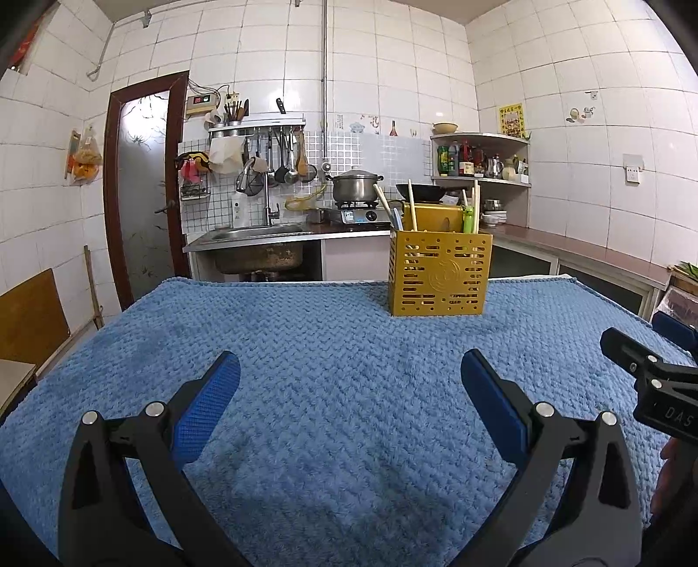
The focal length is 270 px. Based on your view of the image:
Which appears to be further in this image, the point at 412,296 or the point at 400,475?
the point at 412,296

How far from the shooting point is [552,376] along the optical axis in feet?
0.754

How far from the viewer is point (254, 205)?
1.546 metres

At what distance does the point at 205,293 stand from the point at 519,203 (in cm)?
202.2

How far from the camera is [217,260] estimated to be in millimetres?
1147

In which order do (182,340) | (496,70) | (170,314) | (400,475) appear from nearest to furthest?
1. (400,475)
2. (182,340)
3. (170,314)
4. (496,70)

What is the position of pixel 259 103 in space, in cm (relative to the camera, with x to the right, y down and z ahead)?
(-56.7, -110.7, 138.2)

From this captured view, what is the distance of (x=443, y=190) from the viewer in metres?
1.425

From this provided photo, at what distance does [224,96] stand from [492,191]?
208.4 cm

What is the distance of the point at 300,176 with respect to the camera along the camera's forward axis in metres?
1.530

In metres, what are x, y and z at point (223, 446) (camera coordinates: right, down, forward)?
(-0.101, 0.136, 0.169)

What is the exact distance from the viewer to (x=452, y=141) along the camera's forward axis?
5.598 feet

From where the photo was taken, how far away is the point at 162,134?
125.5 centimetres

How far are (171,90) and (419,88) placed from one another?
1796mm

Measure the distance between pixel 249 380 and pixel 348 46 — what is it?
210.4 centimetres

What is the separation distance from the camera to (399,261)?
1.244ft

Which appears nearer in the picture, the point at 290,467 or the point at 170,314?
the point at 290,467

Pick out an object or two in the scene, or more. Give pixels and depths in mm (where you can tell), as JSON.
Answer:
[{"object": "steel pot", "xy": [354, 186], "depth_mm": 1332}, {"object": "yellow perforated utensil holder", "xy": [439, 273], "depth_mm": 381}, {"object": "white tiled wall", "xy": [393, 79], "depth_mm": 1571}, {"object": "sink", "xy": [256, 234]}, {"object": "blue knitted cloth", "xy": [332, 393], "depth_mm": 242}]
